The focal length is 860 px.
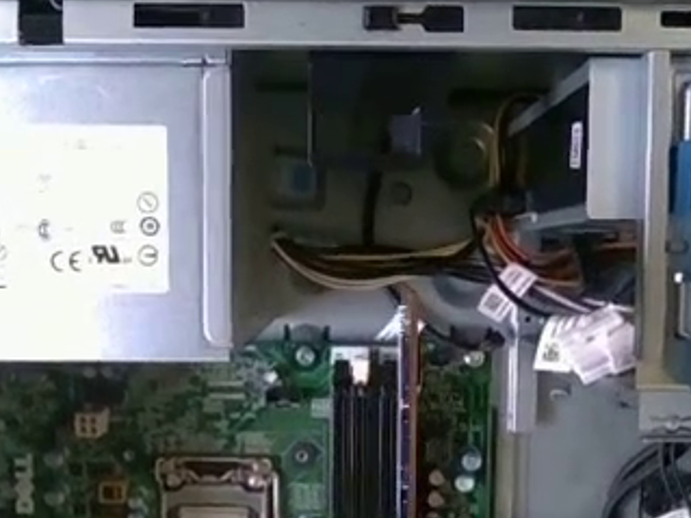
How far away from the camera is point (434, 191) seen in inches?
14.84

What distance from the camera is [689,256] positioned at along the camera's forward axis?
0.220m

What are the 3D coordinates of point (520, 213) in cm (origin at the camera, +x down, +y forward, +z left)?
(-1.6, 30.7, -6.2)

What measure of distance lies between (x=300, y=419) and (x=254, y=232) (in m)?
0.113

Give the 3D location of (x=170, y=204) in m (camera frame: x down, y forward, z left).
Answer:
(-0.014, 0.224, 0.045)

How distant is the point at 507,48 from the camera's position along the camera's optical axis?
21.6 cm

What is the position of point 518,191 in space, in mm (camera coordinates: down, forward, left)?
(-23, 306, -61)

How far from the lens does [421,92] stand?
0.737 ft

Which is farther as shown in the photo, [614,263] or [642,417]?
[614,263]

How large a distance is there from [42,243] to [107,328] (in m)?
0.028

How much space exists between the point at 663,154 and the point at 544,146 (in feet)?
0.192

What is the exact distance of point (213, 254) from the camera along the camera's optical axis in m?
0.224

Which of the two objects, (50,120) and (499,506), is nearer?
(50,120)

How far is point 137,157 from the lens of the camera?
224 mm

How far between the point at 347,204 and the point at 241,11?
16.8 cm

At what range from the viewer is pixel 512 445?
380 mm

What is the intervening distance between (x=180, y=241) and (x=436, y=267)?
16.4 cm

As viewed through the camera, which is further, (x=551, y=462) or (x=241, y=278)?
(x=551, y=462)

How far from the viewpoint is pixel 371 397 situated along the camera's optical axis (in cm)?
36.0

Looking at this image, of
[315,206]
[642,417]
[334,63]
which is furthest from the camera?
[315,206]

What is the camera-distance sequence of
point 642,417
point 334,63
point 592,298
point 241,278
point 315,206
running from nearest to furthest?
point 334,63, point 241,278, point 642,417, point 592,298, point 315,206

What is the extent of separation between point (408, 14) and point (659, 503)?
0.258m

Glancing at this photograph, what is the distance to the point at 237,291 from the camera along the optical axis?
0.774 feet
